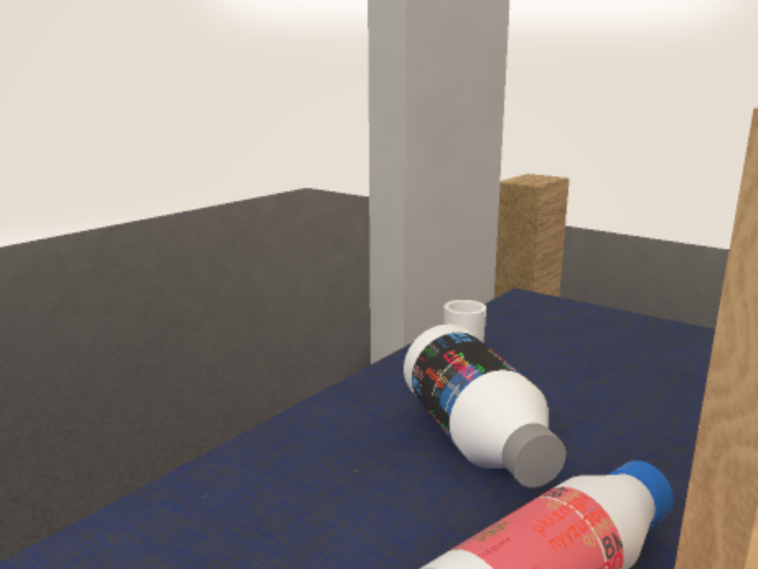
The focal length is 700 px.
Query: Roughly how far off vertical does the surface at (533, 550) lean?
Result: 68 degrees.
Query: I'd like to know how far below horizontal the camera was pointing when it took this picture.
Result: 18 degrees.
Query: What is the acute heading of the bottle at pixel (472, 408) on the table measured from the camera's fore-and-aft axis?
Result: 18 degrees.
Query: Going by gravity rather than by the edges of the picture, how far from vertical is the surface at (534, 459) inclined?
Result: 0 degrees.
